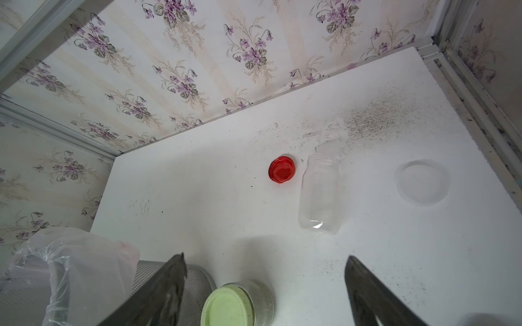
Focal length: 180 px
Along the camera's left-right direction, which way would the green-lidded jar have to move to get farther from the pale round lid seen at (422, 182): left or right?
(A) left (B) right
A
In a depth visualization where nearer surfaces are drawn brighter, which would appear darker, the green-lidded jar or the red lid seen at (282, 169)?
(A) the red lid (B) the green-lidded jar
A
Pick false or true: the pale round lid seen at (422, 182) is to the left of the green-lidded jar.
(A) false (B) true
A
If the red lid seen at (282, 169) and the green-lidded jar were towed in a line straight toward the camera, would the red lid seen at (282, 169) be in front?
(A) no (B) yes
A
